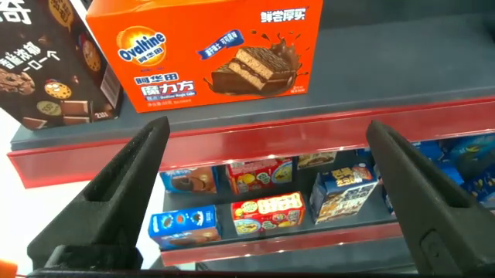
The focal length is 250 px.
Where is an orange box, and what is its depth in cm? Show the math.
Position in the image: (199, 52)
Edges: (106, 56), (312, 56)
Span in the image = 312 − 106 = 206 px
Real span ≈ 17.9 cm
Depth = focal length × real span ÷ span in the image = 250 × 17.9 ÷ 206 = 21.7 cm
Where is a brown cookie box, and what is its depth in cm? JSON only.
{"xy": [60, 86], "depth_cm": 22.5}
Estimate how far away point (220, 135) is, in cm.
25.4
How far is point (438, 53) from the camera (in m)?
0.29
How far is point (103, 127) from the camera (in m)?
0.26
